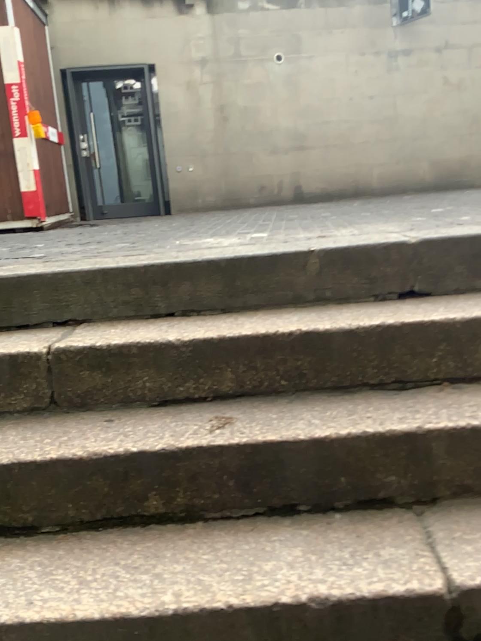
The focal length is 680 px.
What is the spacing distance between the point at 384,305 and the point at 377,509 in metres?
0.60

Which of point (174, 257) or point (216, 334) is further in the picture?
point (174, 257)

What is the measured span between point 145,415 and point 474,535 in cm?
79

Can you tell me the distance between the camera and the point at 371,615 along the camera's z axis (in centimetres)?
115

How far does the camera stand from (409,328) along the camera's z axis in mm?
1678

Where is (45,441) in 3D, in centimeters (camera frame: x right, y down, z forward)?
(-43, 27, 151)

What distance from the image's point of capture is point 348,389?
5.62 feet

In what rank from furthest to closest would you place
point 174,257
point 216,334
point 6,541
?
point 174,257 → point 216,334 → point 6,541

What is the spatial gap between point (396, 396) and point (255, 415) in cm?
35

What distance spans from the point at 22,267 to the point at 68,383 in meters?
0.48

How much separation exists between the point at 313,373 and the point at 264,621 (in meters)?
0.68

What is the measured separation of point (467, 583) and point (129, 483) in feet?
2.32

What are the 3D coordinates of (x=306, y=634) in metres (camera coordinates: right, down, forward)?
(0.11, 0.54, 1.16)

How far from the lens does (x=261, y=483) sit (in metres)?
1.44

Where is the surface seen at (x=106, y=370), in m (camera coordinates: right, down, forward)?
(-0.33, 0.13, 1.72)

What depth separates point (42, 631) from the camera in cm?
117

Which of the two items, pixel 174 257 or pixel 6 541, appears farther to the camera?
pixel 174 257

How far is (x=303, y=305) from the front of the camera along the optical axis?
1.95 m

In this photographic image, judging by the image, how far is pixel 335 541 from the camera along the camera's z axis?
1.32m

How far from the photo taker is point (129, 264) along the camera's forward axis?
1976 millimetres

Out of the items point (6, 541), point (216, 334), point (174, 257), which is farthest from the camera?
point (174, 257)

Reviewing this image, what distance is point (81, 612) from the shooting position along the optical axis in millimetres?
1175
